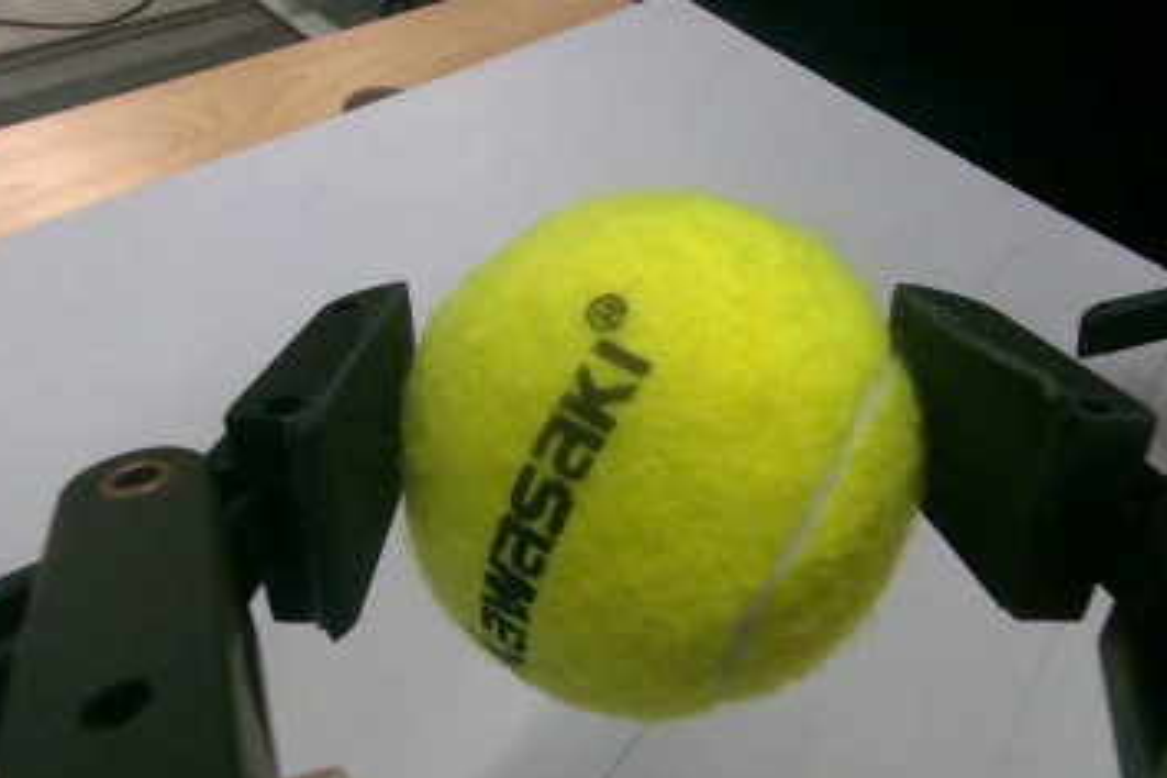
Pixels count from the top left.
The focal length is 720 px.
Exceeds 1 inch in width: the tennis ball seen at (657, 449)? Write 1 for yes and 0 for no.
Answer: 1
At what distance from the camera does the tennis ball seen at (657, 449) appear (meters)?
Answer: 0.061
